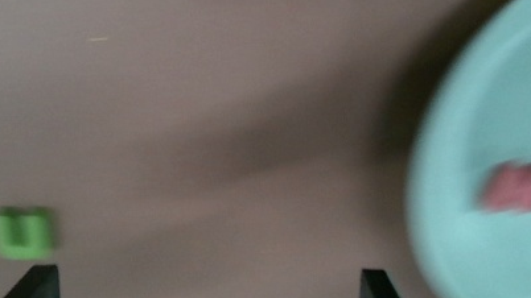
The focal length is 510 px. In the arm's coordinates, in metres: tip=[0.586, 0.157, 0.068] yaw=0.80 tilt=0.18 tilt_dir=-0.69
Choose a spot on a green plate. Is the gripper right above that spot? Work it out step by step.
Green plate: at (456, 211)
Going straight down, the gripper lands at: (219, 178)
Gap right in the picture ≈ 0.108 m
Gap up in the picture ≈ -0.015 m
Picture right, in the arm's axes = (cos(yaw), sin(yaw)) = (cos(0.80), sin(0.80)) = (0.697, 0.717)
Picture up, in the arm's axes = (-sin(yaw), cos(yaw)) = (-0.717, 0.697)
Move = gap right × picture right + gap up × picture up = 0.108 × (0.697, 0.717) + (-0.015) × (-0.717, 0.697) = (0.086, 0.067) m
New position = tip + move = (0.586, 0.157) + (0.086, 0.067) = (0.672, 0.224) m
Distance to move = √(0.086² + 0.067²) = 0.109 m
Lined up (within 0.02 m)? 0.109 ≥ 0.02, so no
